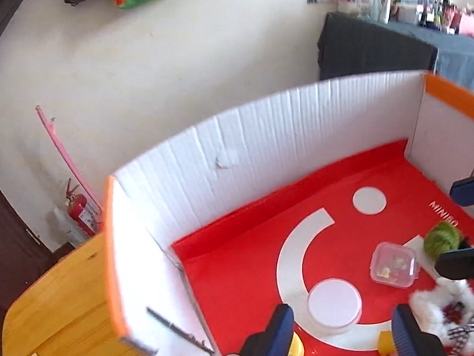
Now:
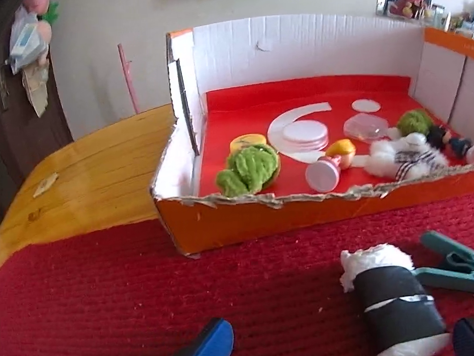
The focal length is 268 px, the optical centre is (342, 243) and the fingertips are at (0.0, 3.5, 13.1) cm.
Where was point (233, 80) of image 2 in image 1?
[199, 218]
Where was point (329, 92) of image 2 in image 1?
[321, 189]
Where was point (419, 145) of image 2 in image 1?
[463, 294]
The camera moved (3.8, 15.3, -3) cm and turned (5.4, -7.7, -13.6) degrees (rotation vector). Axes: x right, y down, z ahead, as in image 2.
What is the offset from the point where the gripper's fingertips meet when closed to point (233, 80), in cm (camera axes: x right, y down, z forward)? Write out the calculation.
In image 1: (199, 218)
Lens distortion: too large to triangulate
Depth by eye: about 23.3 cm
Right of the camera: about -11.8 cm
Down from the camera: about -17.6 cm
From the fingertips = (right, down, depth) - fingertips = (-11.8, -17.6, 23.3) - (0.0, 3.5, 13.1) = (-11.8, -21.1, 10.2) cm
Is that point where the fingertips would close? no
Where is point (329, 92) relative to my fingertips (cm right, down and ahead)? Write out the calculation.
In image 1: (321, 189)
Lens distortion: too large to triangulate
Depth by eye: about 28.3 cm
Right of the camera: about -1.5 cm
Down from the camera: about -18.0 cm
From the fingertips = (right, down, depth) - fingertips = (-1.5, -18.0, 28.3) - (0.0, 3.5, 13.1) = (-1.5, -21.5, 15.2) cm
Is that point where the fingertips would close? no
